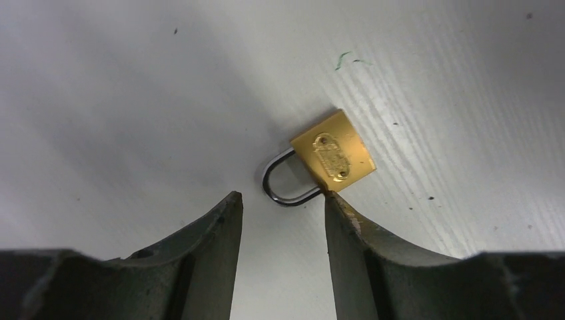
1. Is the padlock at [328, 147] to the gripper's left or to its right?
right
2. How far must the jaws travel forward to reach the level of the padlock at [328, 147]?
about 1.7 cm
